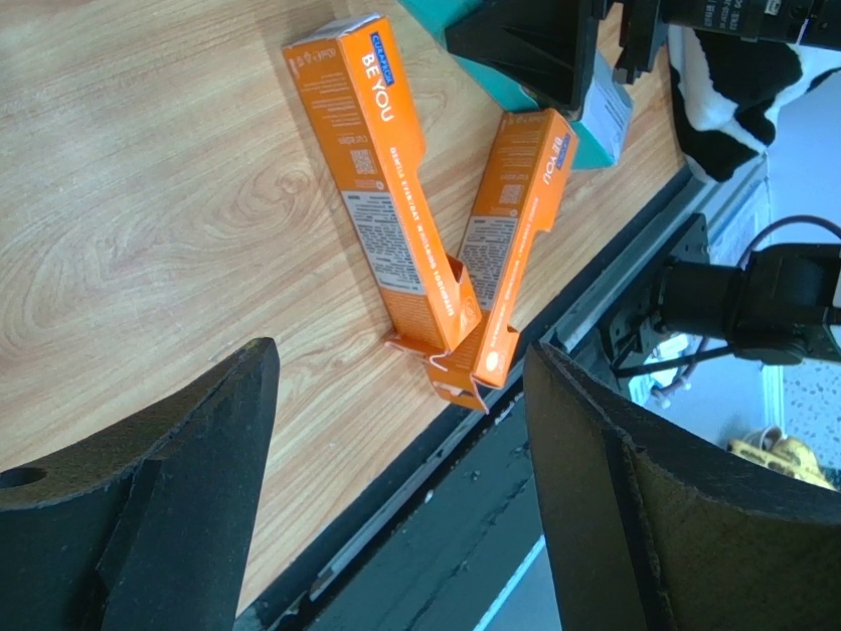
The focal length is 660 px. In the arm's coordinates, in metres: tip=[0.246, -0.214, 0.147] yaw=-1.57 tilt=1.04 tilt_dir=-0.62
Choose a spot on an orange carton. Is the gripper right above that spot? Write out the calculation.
Orange carton: at (535, 144)
Going straight down, the gripper lands at: (142, 295)
Error right in the image ≈ 0.214 m
Error up in the image ≈ 0.071 m
Image right, in the arm's axes = (cos(yaw), sin(yaw)) = (cos(-1.57), sin(-1.57)) = (0.001, -1.000)
Image up, in the arm's axes = (-sin(yaw), cos(yaw)) = (1.000, 0.001)
Move = error right × image right + error up × image up = 0.214 × (0.001, -1.000) + 0.071 × (1.000, 0.001) = (0.071, -0.214) m
New position = tip + move = (0.246, -0.214) + (0.071, -0.214) = (0.317, -0.428) m
Distance to move = √(0.071² + (-0.214)²) = 0.225 m
Lined up (within 0.02 m)? 0.225 ≥ 0.02, so no
